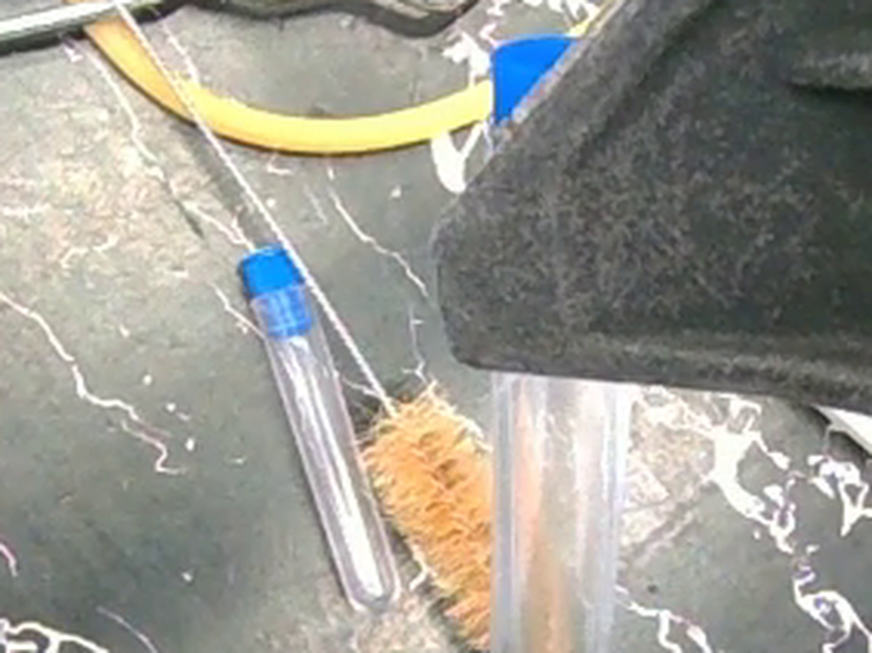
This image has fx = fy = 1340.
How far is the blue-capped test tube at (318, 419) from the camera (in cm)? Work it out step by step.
True span ≈ 8.4 cm
Opposite edges: (264, 247), (378, 605)
Span in the image = √((378 - 264)² + (605 - 247)²) = 376 px
Depth = focal length · true span / span in the image = 1340 · 8.4 / 376 = 29.9 cm
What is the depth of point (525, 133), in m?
0.09
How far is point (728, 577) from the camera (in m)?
0.34
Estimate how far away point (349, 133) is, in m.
0.30
